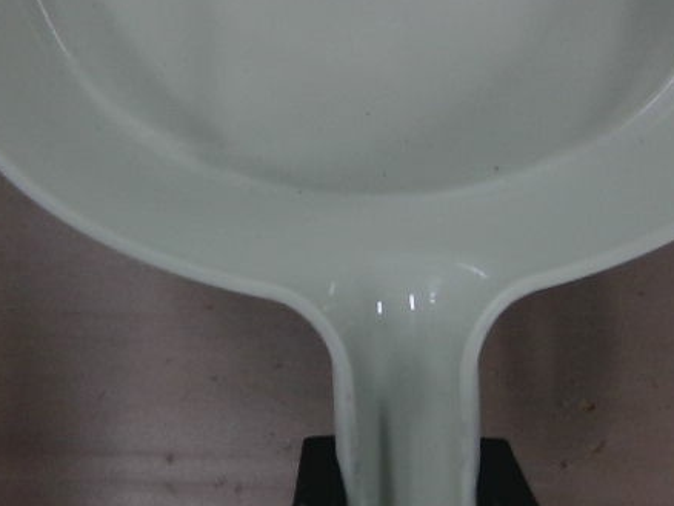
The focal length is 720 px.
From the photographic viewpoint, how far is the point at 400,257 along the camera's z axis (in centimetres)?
15.9

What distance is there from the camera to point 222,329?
9.57 inches

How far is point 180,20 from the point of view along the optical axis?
19.6 centimetres

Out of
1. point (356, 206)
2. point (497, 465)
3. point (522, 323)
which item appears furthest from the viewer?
point (522, 323)

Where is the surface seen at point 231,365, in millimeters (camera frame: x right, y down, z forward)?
(-36, 38, 245)

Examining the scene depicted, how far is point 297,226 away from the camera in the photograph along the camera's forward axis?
0.17 m

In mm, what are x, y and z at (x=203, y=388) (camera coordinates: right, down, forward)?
(-45, 46, 247)

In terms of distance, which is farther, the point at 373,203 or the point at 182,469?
the point at 182,469

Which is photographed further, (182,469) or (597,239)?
(182,469)

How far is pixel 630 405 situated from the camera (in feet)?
0.77

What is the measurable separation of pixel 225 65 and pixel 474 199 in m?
0.08

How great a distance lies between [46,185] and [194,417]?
12.3cm

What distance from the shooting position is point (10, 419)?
10.01 inches

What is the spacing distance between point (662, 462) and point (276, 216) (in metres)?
0.16

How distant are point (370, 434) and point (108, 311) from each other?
0.14 metres

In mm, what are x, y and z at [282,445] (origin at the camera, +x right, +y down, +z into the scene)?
(-19, 66, 247)

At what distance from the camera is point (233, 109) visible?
19.7 centimetres

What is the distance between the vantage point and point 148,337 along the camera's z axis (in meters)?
0.24

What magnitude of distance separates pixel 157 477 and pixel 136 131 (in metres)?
0.13

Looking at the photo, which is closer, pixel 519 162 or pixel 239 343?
pixel 519 162

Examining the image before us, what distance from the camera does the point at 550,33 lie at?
19.1 centimetres

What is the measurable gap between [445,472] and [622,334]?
118 millimetres

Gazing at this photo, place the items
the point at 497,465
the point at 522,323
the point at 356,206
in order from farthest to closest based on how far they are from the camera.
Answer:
the point at 522,323 → the point at 356,206 → the point at 497,465
